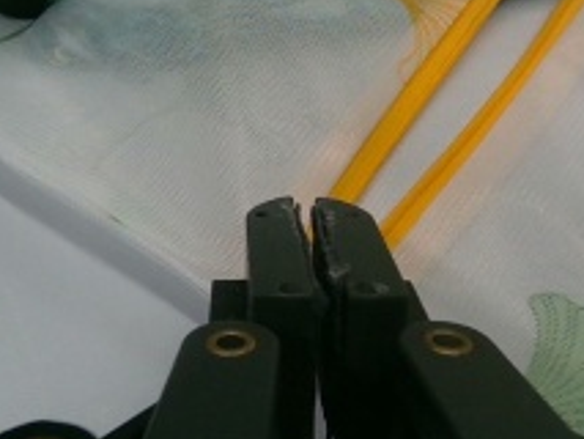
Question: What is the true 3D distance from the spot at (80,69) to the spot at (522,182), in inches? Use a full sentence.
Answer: The spot at (80,69) and the spot at (522,182) are 4.6 in apart.

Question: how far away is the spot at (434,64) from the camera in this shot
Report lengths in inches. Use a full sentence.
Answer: The camera is separated from the spot at (434,64) by 6.0 in.

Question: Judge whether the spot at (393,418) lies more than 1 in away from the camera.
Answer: Yes.

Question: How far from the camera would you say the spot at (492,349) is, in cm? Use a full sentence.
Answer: From the lens, the spot at (492,349) is about 6.9 cm away.

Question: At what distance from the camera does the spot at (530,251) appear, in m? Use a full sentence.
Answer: The camera sees the spot at (530,251) at a depth of 0.127 m.

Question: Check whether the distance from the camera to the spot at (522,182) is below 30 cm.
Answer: Yes.

